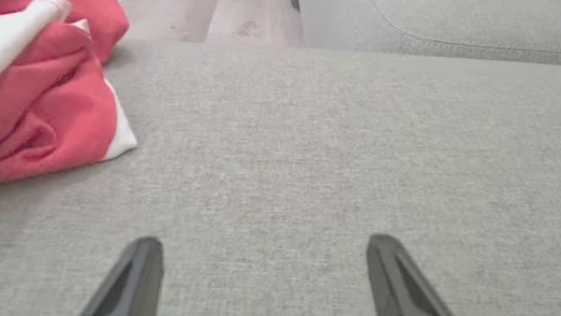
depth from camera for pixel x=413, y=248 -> About 20.3 cm.
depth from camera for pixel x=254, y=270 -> About 18.7 cm.
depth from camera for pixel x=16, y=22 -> About 22.0 cm.
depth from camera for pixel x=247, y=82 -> About 32.9 cm.
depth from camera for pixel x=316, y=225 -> About 21.0 cm.
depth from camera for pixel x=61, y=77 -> About 24.3 cm.
